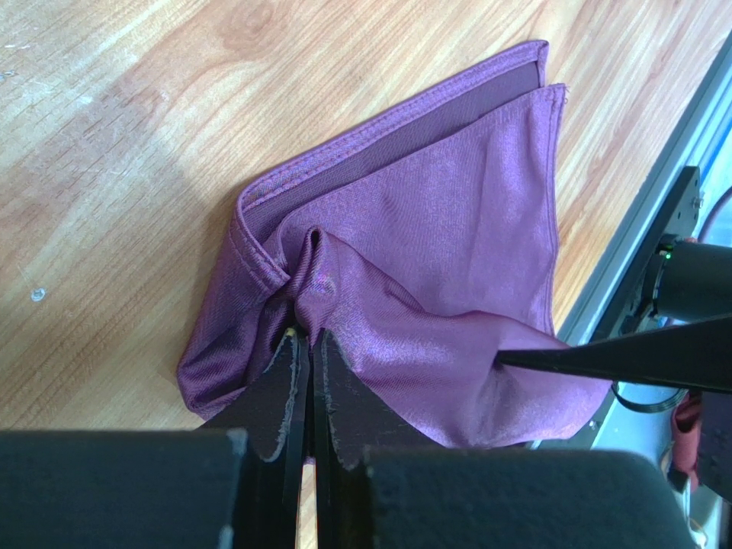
> Is the purple cloth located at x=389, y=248 positioned to the left or right of the gripper in this frame?
(a) left (b) right
(b) right
> I want to know how far the purple cloth is from the camera.
(a) 18.2 cm (b) 8.8 cm (c) 37.5 cm
(a) 18.2 cm
